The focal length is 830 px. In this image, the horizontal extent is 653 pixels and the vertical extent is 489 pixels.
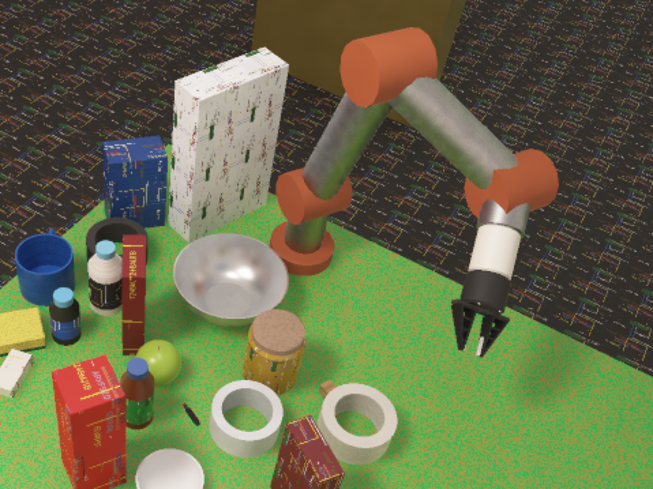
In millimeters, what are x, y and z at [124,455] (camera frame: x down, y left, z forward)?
(282, 268, 1068)

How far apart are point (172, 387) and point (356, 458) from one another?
11.82 inches

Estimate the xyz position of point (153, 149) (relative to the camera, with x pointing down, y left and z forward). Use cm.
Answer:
(-16.2, 29.3, 139.2)

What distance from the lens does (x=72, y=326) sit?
4.078ft

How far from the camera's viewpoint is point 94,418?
97.2 cm

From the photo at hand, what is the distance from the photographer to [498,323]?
1.20 meters

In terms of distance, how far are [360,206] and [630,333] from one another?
98.4cm

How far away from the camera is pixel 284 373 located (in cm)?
123.2

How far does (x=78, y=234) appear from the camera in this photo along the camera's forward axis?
1.44m

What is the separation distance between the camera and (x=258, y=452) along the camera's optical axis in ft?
3.90

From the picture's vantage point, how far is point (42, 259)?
1.36 meters

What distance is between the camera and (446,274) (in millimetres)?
2818

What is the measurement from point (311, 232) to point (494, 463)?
478mm

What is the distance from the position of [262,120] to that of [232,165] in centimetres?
9.2

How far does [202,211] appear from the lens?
1.44 meters

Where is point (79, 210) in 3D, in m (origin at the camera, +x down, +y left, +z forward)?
(-0.117, 0.829, 2.727)

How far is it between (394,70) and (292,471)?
1.771 feet
